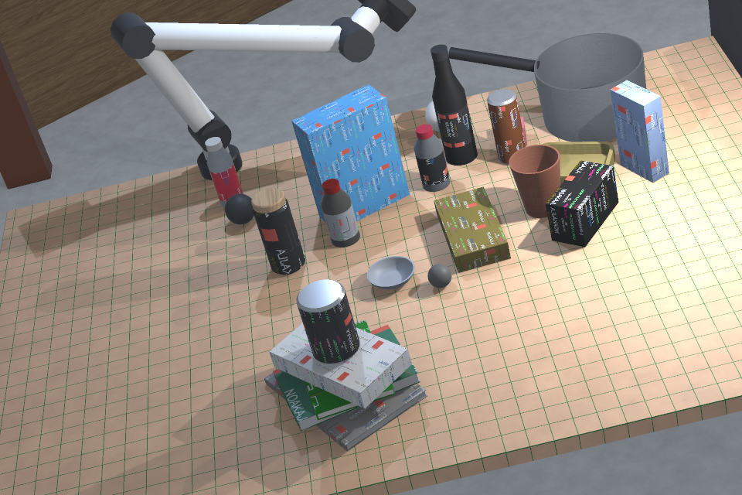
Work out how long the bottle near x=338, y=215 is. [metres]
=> Best guess, 0.13 m.
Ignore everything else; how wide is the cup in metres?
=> My estimate is 0.08 m.
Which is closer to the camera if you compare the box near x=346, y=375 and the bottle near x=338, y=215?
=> The box is in front.
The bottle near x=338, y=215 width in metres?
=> Somewhere near 0.05 m.
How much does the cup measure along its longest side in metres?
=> Looks like 0.12 m.
